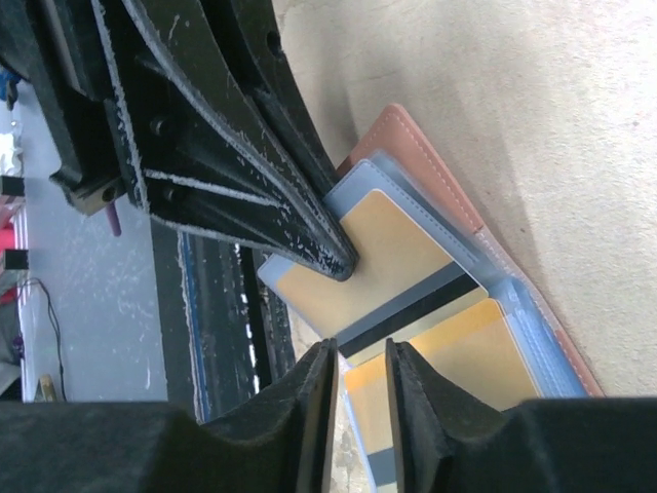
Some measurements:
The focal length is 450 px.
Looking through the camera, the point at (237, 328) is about 28.3 centimeters away.
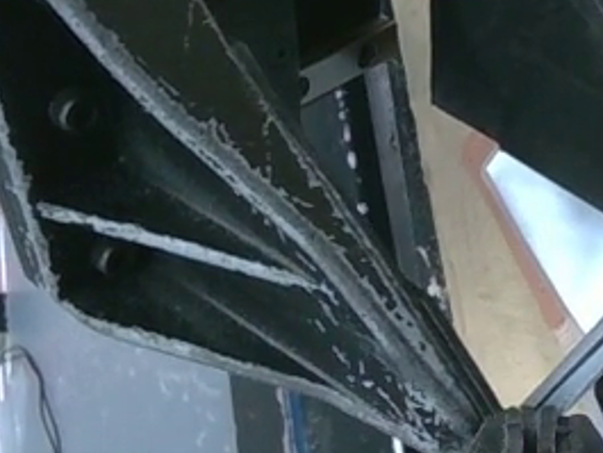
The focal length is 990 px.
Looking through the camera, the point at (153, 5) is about 13.8 centimeters away.
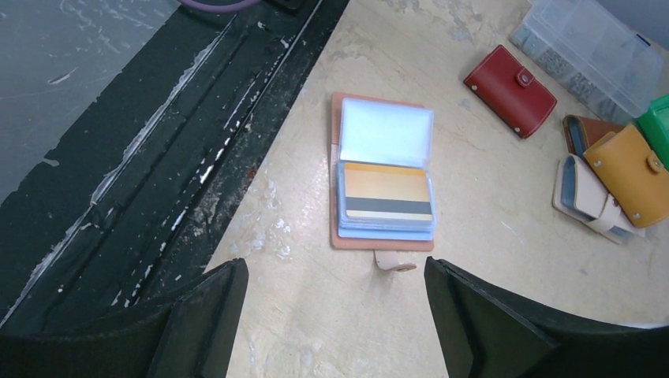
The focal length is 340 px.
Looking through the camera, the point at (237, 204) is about 30.0 centimeters away.
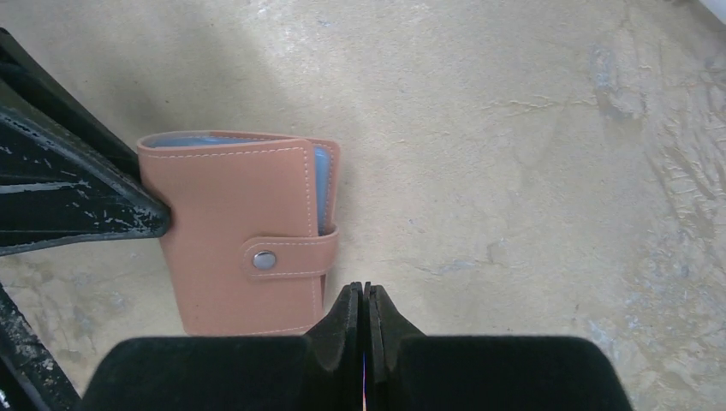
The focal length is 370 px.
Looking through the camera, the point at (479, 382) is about 3.1 centimeters away.
